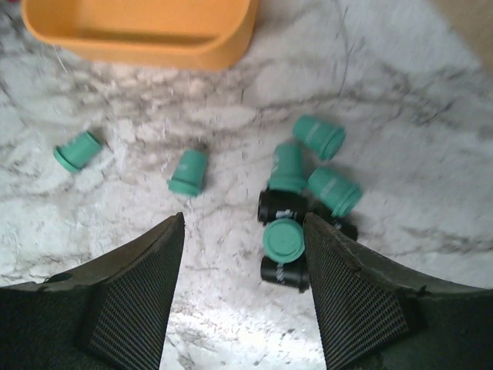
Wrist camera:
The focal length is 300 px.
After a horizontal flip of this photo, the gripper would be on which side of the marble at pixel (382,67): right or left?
right

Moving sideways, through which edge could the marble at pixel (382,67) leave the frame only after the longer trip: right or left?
left

